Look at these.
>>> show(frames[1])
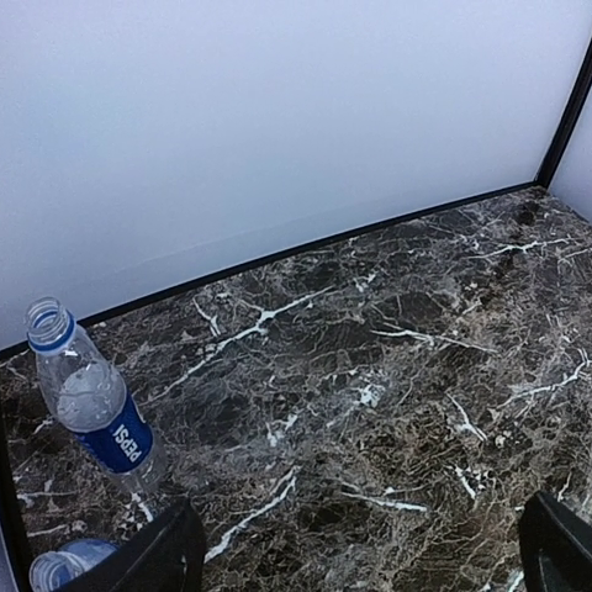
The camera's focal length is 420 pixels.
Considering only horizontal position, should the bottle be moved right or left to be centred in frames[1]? right
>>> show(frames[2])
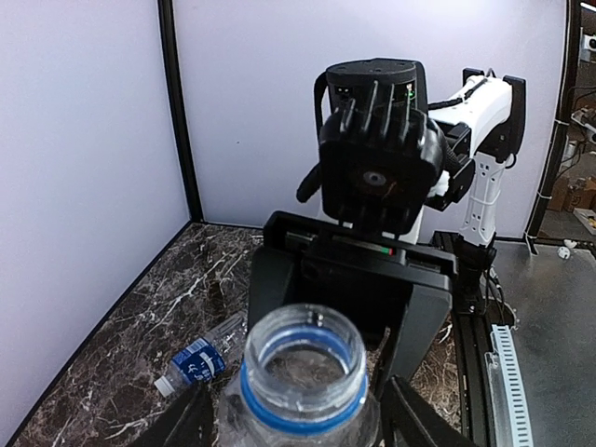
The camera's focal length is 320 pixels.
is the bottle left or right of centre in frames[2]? left
